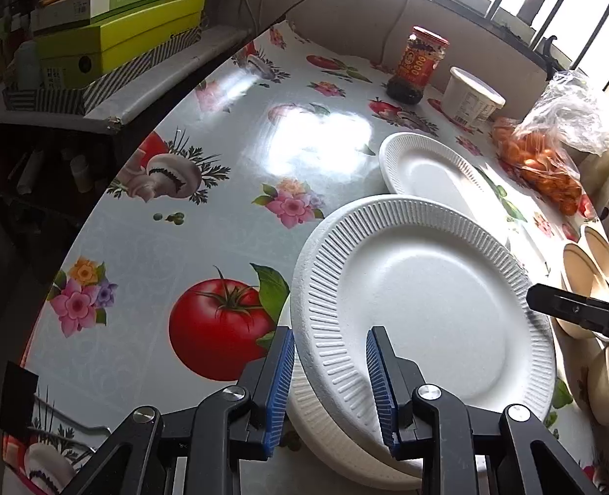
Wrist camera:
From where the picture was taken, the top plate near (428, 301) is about 6 in away.
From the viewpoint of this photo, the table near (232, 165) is 10 in away.
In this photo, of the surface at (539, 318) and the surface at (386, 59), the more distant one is the surface at (386, 59).
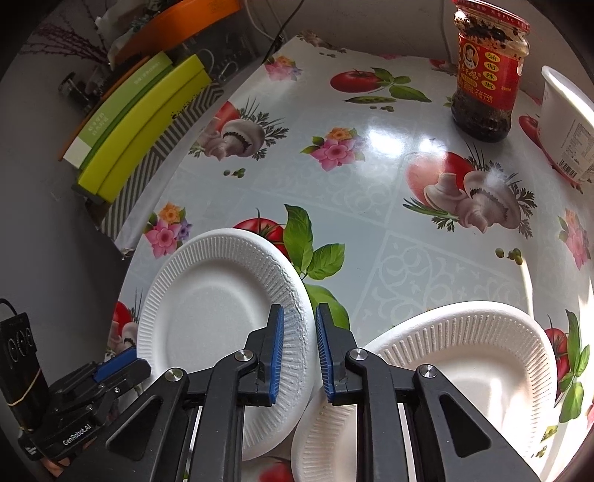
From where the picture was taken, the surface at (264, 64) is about 9 in away.
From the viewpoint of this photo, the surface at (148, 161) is 11 in away.
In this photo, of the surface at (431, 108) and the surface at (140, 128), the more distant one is the surface at (140, 128).
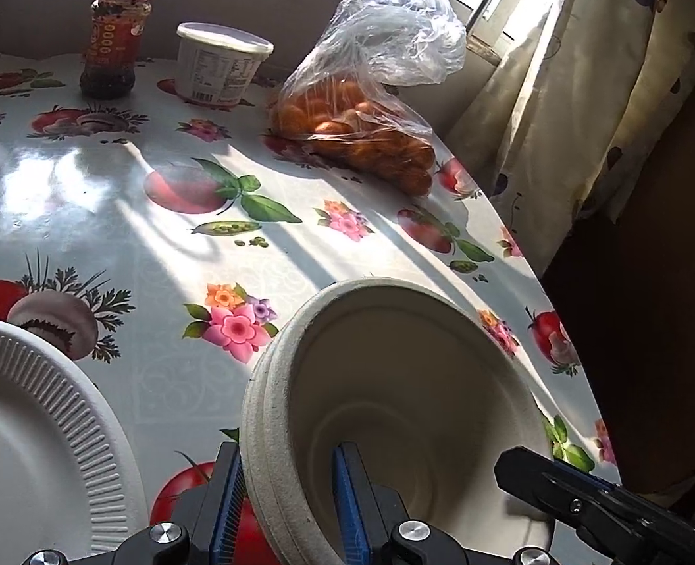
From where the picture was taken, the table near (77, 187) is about 10 in away.
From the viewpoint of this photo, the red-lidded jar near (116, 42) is 13 in away.
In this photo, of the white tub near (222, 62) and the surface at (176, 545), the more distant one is the white tub near (222, 62).
